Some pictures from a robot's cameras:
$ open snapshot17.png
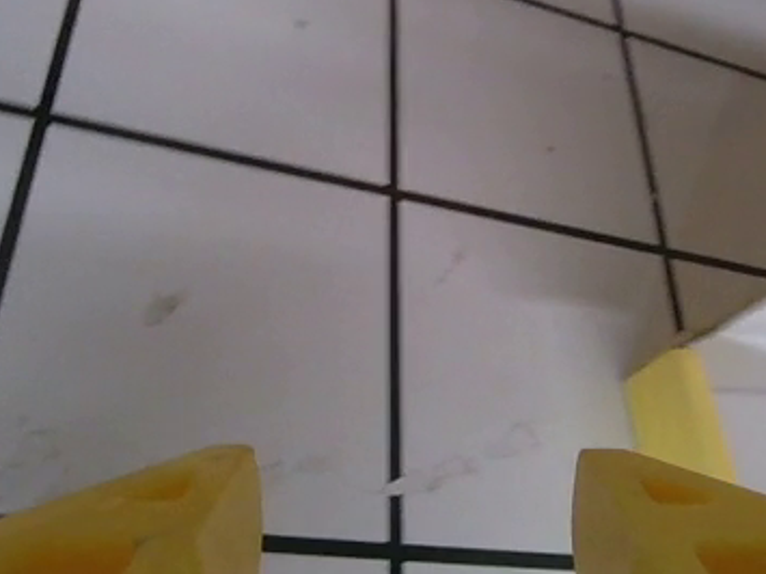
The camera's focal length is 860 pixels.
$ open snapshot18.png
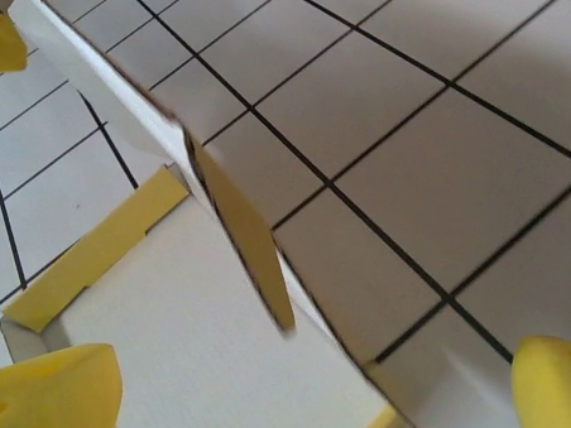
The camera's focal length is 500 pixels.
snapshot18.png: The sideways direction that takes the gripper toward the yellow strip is left.
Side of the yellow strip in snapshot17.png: right.
